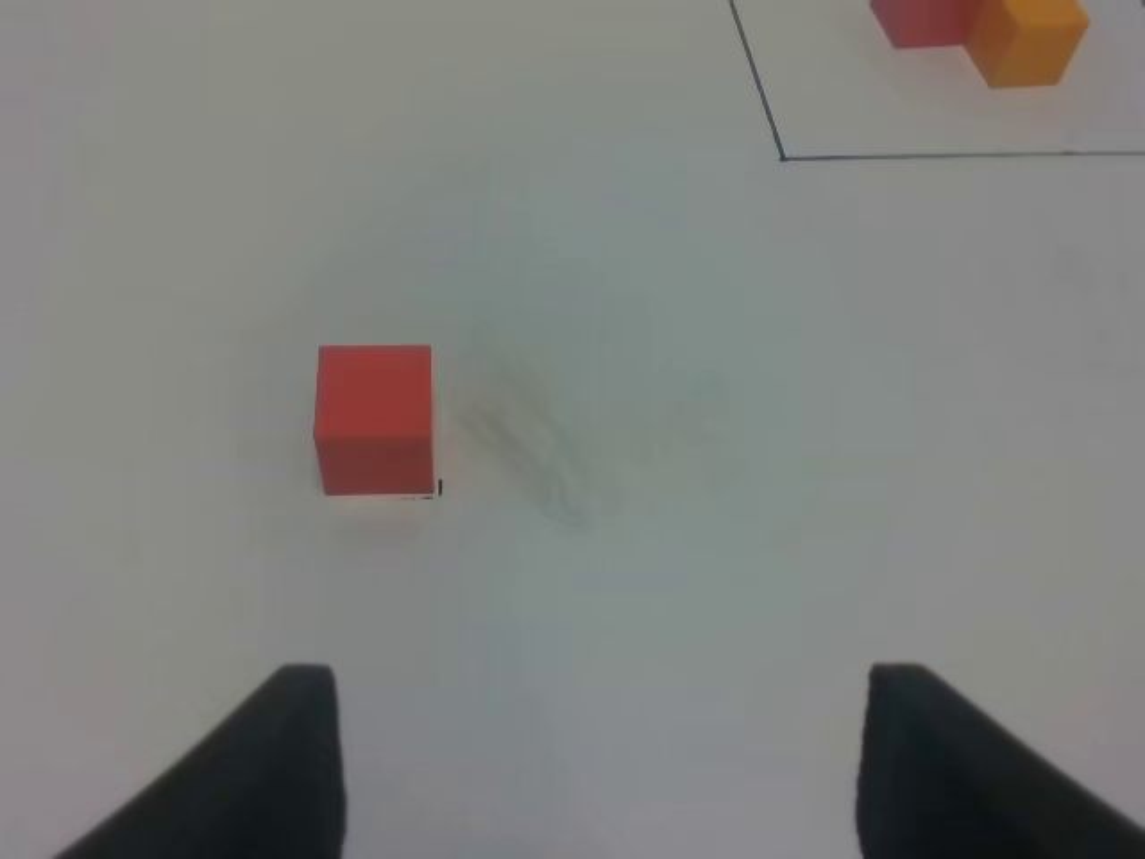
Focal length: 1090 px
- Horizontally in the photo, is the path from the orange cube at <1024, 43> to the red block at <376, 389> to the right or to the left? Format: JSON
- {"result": "left"}
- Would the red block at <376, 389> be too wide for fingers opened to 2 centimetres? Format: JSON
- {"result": true}
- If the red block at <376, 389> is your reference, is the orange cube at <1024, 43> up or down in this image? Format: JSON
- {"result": "up"}
